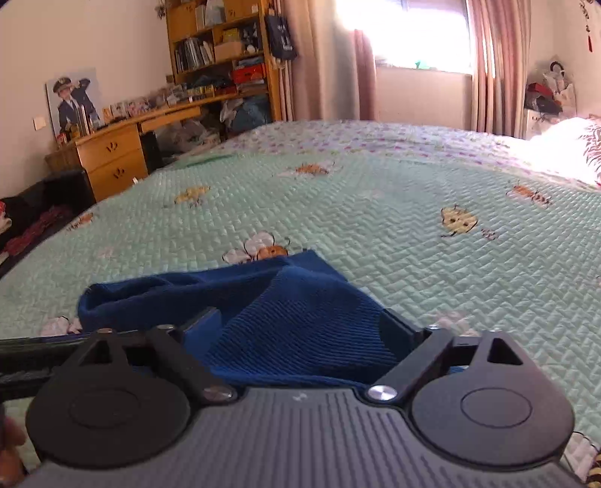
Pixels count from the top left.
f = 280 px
Is pixel (230, 143) set back farther from the camera than pixel (345, 278)? (yes/no)
yes
I need to know if pixel (107, 263) is closer than 100 cm to the camera. (yes/no)
yes
I want to know how far pixel (230, 143) is from pixel (107, 263). Roughly is fine.
92 cm
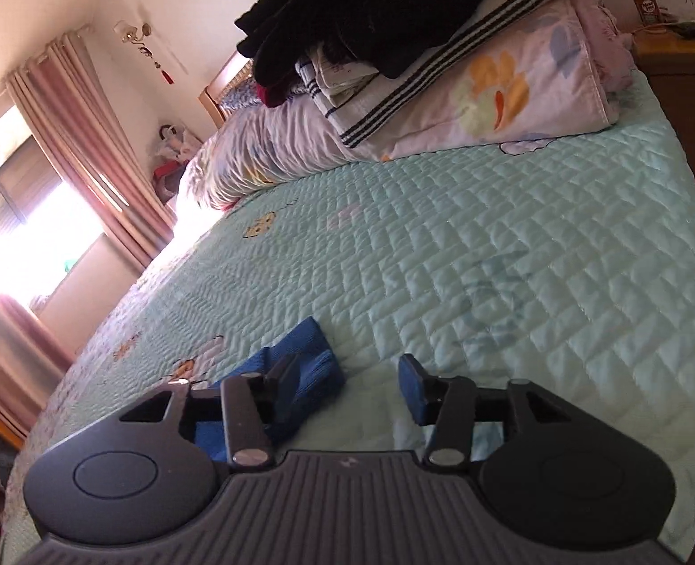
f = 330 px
Is pixel (237, 413) set back farther from the camera than pixel (532, 355)? (yes/no)
no
I need to know if pixel (430, 245) is closer than 10 cm to the camera. (yes/no)
no
I want to know how far pixel (237, 413) is from pixel (295, 454). Roughly is fine.
2 cm
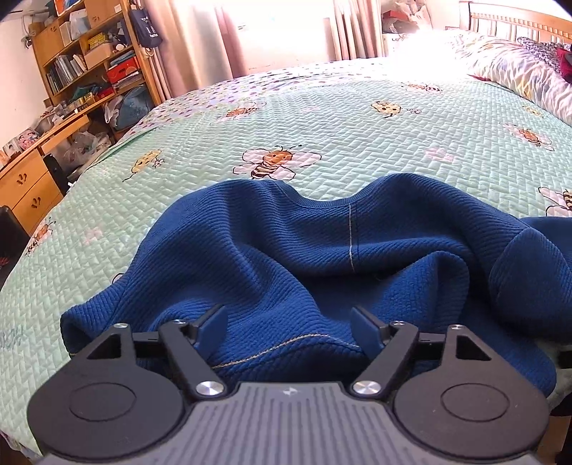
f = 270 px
Is pixel (368, 28) set back farther from the camera than pixel (203, 285)? (yes/no)
yes
I need to know if pixel (120, 70) is closer than 340 cm to the camera. (yes/no)
yes
I want to know how far pixel (120, 70) is from pixel (368, 28). Roughly is fine.
213 cm
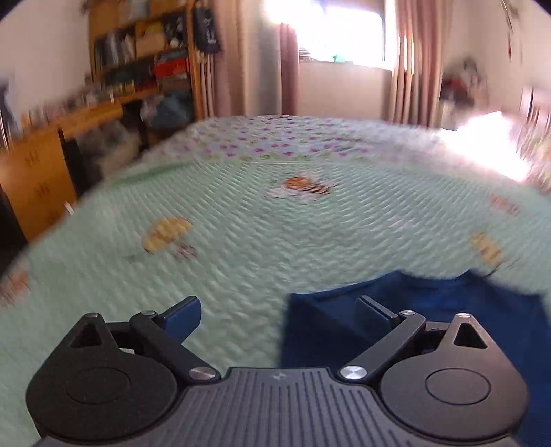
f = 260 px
Is pixel (415, 73) set back farther from the camera than pixel (148, 308)? (yes/no)
yes
I need to know if pixel (89, 77) is closer than 74 cm to the camera. (yes/no)
no
I want to know how far pixel (282, 342) is from pixel (353, 166). Roughly is fine.
56 cm
